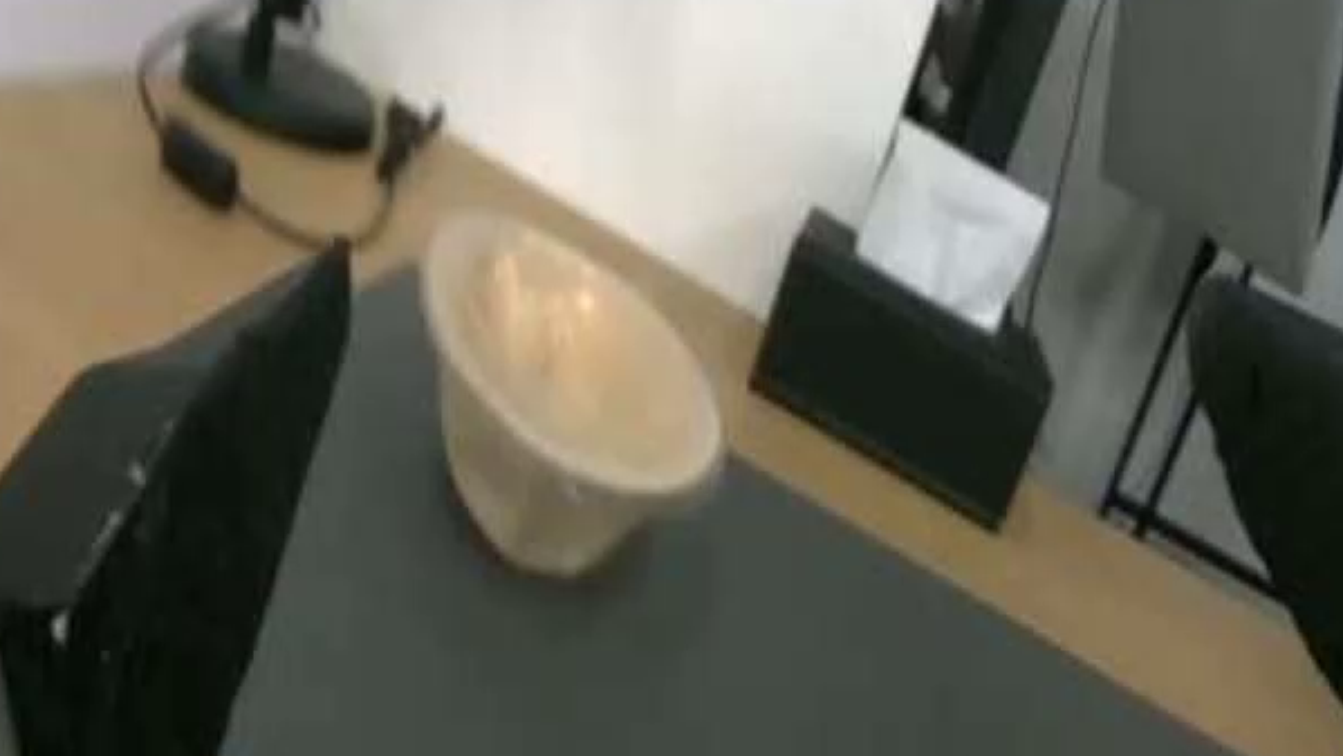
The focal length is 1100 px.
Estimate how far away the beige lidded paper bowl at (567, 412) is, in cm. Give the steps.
Actual span: about 17.3 cm
Opposite edges: (445, 219), (642, 529)
Span in pixels = sqrt((642 - 445)^2 + (529 - 219)^2) = 367 px
Depth = focal length * actual span / span in pixels = 1100 * 17.3 / 367 = 51.9 cm
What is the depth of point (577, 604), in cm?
48.9
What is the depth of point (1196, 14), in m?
1.869
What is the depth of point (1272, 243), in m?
1.789
